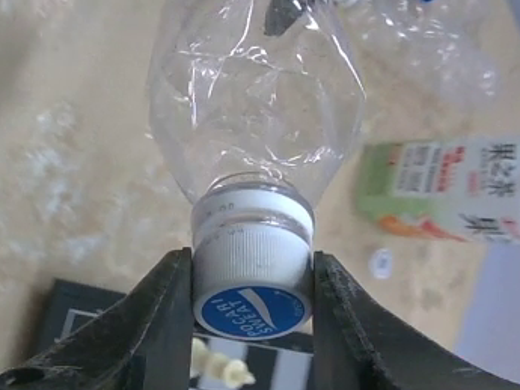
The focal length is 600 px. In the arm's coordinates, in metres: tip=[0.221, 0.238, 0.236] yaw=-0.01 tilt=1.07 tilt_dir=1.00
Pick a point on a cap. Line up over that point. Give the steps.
Cap: pixel (252, 228)
Spot straight below the gripper: (253, 267)
Gap right in the picture: about -0.008 m
Gap up in the picture: about 0.011 m
Picture right, in the arm's axes = (cos(yaw), sin(yaw)) = (cos(-0.01), sin(-0.01)) = (1.000, -0.010)
Picture up, in the arm's axes = (-sin(yaw), cos(yaw)) = (0.010, 1.000)
Move = gap right * picture right + gap up * picture up = -0.008 * (1.000, -0.010) + 0.011 * (0.010, 1.000) = (-0.008, 0.011) m
Goal = tip + move = (0.221, 0.238) + (-0.008, 0.011) = (0.213, 0.249) m
Length of the move = sqrt((-0.008)^2 + 0.011^2) = 0.014 m
Lined up before the move (within 0.02 m)? 0.014 < 0.02, so yes
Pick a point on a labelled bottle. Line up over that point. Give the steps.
Labelled bottle: pixel (422, 47)
Spot straight below the gripper: (253, 267)
Gap right in the picture: about 0.382 m
Gap up in the picture: about 0.140 m
Picture right, in the arm's axes = (cos(yaw), sin(yaw)) = (cos(-0.01), sin(-0.01)) = (1.000, -0.010)
Picture up, in the arm's axes = (-sin(yaw), cos(yaw)) = (0.010, 1.000)
Move = gap right * picture right + gap up * picture up = 0.382 * (1.000, -0.010) + 0.140 * (0.010, 1.000) = (0.383, 0.136) m
Goal = tip + move = (0.221, 0.238) + (0.383, 0.136) = (0.604, 0.374) m
Length of the move = sqrt(0.383^2 + 0.136^2) = 0.406 m
Lined up before the move (within 0.02 m)? 0.406 >= 0.02, so no
